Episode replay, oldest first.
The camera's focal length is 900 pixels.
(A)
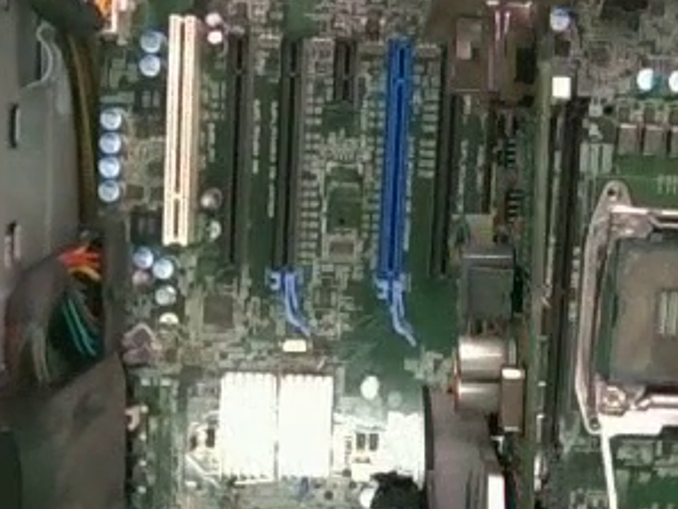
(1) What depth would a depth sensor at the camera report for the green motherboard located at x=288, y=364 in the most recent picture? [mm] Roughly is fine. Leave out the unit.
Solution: 361
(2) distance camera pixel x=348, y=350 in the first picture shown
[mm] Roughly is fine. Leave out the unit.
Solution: 359
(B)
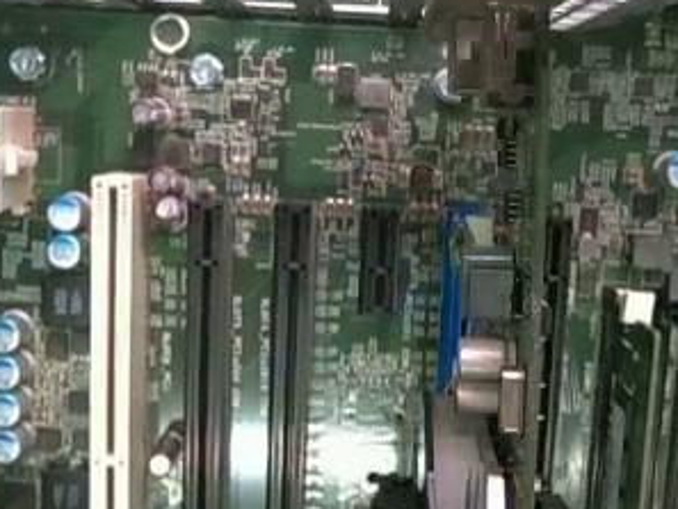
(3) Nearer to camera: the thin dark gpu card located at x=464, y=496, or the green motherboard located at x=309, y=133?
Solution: thin dark gpu card
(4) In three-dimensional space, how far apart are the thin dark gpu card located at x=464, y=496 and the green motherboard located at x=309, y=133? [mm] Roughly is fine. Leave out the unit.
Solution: 109
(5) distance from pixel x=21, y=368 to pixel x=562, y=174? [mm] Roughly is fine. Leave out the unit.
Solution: 137
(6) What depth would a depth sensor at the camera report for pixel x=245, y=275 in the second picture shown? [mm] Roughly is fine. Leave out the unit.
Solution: 221
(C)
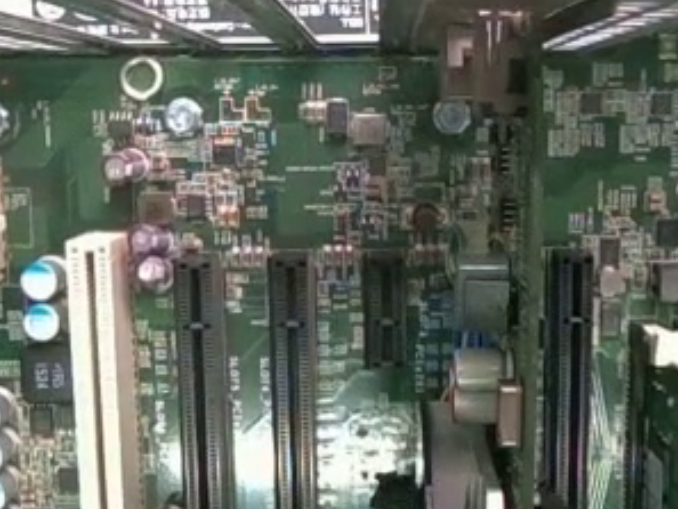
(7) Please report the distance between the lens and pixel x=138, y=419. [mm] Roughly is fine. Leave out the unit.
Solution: 207
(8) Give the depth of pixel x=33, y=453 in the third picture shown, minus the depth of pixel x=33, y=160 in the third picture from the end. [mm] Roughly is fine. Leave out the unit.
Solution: -107
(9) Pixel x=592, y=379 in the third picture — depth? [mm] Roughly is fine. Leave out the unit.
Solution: 201
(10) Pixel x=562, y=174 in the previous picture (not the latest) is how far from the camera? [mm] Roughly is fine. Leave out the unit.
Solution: 214
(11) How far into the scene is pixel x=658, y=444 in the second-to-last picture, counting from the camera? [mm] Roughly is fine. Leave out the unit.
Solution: 221
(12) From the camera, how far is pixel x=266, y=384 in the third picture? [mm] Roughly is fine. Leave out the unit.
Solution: 205
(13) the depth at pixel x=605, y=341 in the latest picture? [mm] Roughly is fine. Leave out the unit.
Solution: 200
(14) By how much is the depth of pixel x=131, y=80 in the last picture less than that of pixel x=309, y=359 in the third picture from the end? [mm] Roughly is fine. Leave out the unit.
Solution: 163
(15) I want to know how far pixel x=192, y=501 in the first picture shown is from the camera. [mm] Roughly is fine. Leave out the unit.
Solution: 371
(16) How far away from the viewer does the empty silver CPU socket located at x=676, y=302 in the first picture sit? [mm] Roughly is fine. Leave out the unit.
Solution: 351
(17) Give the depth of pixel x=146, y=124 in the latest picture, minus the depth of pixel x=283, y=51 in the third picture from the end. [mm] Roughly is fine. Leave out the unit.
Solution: -142
